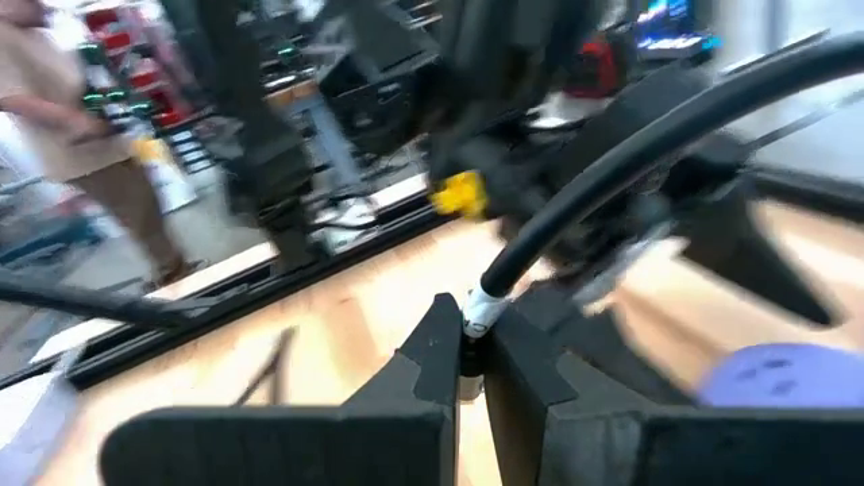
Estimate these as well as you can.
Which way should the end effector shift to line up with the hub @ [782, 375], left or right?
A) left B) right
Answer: B) right
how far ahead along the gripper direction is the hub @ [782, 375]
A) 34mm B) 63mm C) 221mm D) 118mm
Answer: B) 63mm
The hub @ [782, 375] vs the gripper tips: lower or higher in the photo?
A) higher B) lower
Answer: B) lower
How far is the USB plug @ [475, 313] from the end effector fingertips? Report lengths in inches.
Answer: 0.9in
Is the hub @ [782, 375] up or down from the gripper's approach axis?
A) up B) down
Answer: B) down
